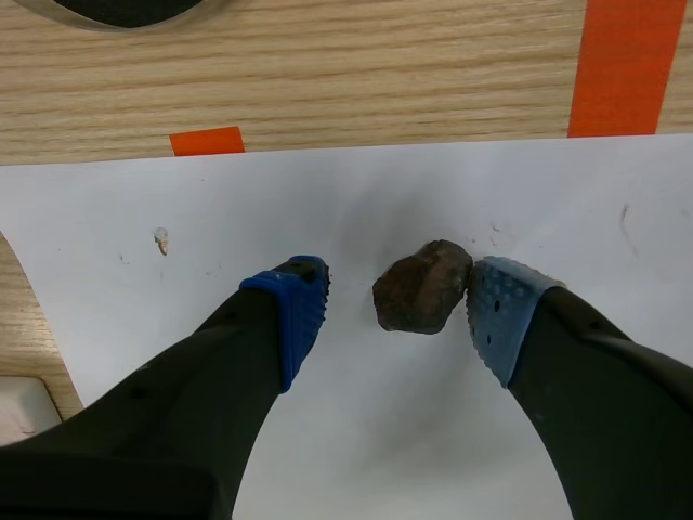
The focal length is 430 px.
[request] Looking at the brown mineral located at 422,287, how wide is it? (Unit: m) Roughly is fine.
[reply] I'd put it at 0.02 m.
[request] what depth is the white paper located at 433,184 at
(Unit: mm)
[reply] 117 mm from the camera.
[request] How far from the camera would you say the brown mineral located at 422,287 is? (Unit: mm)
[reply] It's 118 mm away.
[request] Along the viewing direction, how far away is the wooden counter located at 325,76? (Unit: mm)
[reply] Close to 107 mm.
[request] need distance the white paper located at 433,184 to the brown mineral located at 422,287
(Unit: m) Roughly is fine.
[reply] It's about 0.03 m.
